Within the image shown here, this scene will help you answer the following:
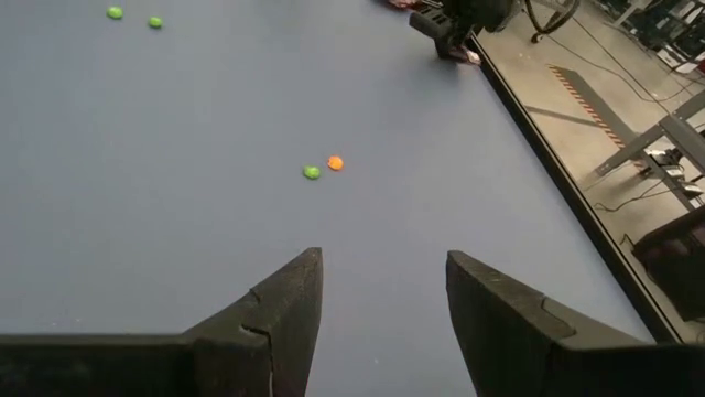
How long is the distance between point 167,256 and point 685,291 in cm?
256.5

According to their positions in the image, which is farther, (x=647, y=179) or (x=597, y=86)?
(x=597, y=86)

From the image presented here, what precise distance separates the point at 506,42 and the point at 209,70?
3.601 metres

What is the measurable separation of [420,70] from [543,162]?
23.6 centimetres

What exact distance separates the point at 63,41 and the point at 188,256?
9.71 inches

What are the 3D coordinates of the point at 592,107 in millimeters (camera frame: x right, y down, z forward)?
(2144, -841, 3200)

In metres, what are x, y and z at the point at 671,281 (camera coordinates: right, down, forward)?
(1.746, 0.448, 1.951)

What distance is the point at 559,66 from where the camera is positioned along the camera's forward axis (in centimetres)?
350.6

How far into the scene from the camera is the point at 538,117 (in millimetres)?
2641

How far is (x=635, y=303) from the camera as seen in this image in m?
0.424

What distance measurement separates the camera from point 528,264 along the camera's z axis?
394 mm

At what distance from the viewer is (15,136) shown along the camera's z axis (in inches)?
10.16

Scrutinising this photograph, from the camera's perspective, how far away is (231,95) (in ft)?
1.202

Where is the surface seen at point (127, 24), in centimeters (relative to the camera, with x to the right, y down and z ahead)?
(-23.7, -18.2, 36.7)

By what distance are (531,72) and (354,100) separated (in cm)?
326.0

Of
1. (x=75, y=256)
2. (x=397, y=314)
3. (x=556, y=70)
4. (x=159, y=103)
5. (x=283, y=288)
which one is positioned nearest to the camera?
(x=283, y=288)

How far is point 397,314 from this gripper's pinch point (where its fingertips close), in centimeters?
20.2

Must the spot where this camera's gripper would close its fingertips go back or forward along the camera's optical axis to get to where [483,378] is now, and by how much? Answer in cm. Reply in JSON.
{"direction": "back", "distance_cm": 2.6}

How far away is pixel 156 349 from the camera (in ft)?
0.113

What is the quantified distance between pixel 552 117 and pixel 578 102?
0.672 m

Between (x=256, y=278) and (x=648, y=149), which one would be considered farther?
(x=648, y=149)

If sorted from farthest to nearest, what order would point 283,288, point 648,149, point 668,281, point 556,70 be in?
point 556,70 → point 648,149 → point 668,281 → point 283,288

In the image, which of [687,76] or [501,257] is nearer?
[501,257]

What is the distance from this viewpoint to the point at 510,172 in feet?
1.606

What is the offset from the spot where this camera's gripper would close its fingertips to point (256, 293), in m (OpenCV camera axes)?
(-0.031, 0.001, -0.036)

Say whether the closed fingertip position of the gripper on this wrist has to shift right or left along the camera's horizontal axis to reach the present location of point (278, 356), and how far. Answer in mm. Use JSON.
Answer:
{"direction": "left", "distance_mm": 24}

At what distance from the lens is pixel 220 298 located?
0.248 metres
